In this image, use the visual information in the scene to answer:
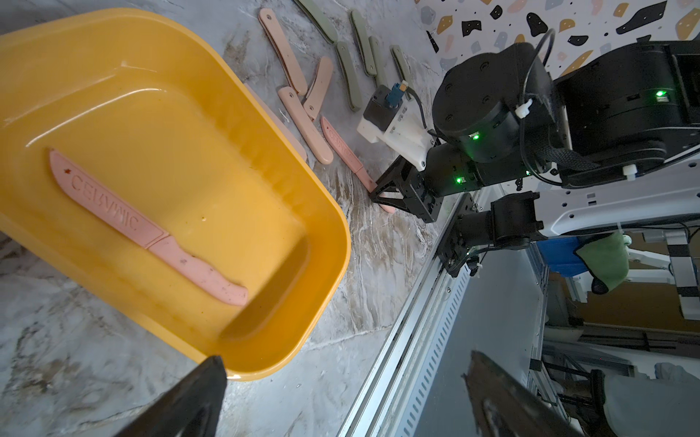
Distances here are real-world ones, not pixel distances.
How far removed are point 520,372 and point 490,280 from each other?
10.05 inches

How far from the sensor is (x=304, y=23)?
339 millimetres

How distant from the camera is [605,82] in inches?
7.30

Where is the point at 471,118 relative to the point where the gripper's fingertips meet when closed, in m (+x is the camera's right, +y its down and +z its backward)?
(0.095, -0.127, -0.091)

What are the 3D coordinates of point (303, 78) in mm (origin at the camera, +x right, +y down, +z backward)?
(-55, -177, -313)

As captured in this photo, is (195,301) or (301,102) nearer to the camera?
(195,301)

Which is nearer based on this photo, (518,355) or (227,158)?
(227,158)

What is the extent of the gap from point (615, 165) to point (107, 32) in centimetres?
36.7

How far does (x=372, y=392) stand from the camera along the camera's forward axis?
32.4 cm

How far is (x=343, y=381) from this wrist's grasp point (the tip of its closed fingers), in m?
0.24

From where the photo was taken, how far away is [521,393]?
0.07 metres

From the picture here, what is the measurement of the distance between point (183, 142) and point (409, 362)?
392mm

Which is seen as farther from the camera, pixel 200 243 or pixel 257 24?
pixel 257 24

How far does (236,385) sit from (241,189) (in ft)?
0.57

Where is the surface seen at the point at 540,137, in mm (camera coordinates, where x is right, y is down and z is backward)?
(151, -65, -190)

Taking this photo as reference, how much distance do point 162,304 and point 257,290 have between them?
0.08 metres

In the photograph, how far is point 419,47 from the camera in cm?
53.5

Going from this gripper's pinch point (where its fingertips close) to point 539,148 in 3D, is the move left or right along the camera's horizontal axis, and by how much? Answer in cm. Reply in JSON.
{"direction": "right", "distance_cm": 15.6}

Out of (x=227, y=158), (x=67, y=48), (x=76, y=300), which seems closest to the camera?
(x=67, y=48)

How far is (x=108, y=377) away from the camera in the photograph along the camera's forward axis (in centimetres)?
17.8

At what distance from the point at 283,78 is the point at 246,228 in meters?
0.19

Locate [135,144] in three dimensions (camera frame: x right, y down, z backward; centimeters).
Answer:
(-17.2, -6.3, -20.0)

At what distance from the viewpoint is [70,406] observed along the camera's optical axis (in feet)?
0.54

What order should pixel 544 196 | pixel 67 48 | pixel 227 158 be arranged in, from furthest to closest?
1. pixel 544 196
2. pixel 227 158
3. pixel 67 48

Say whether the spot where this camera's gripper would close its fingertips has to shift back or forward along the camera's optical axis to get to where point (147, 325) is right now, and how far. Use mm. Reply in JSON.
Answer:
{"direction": "forward", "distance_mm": 49}

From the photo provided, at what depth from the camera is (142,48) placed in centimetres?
18.0

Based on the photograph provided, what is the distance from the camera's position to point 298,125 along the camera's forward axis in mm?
303
